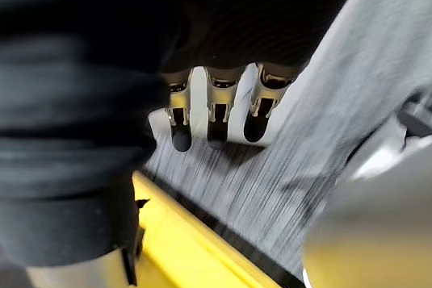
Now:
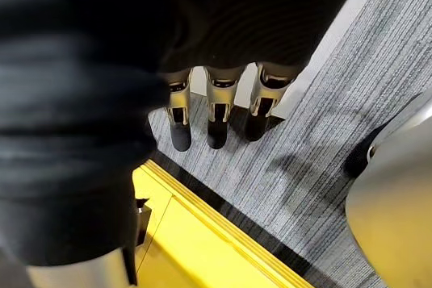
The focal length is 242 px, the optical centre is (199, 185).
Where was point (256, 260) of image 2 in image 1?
[242, 274]
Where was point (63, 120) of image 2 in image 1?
on the gripper
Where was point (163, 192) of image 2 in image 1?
[158, 211]
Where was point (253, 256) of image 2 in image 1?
[239, 271]
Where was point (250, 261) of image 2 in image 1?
[236, 275]
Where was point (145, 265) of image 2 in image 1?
[142, 282]
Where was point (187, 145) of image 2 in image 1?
on the gripper
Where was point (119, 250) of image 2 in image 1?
on the gripper
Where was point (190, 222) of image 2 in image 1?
[182, 238]
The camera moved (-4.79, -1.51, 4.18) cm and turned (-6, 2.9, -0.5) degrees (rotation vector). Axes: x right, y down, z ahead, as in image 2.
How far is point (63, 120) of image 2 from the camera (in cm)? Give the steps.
In image 1: it moves with the camera, so can't triangulate
Depth ≈ 4.6 cm
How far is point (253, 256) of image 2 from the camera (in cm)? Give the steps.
In image 1: (239, 271)
Lens distortion: small
Without the rotation = (239, 271) rotated by (6, -2.9, 0.5) degrees = (225, 243)
Disparity in x = 225 - 253 = -28 px
Pixels from centre = 225 - 199 = 26 px
Depth = (focal length × move right - pixels from centre × move ahead) / disparity = (242 × (-4.79) - 26 × 4.18) / (-28) = (-1159.18 - 108.68) / (-28) = -1267.86 / (-28) = 45.3 cm
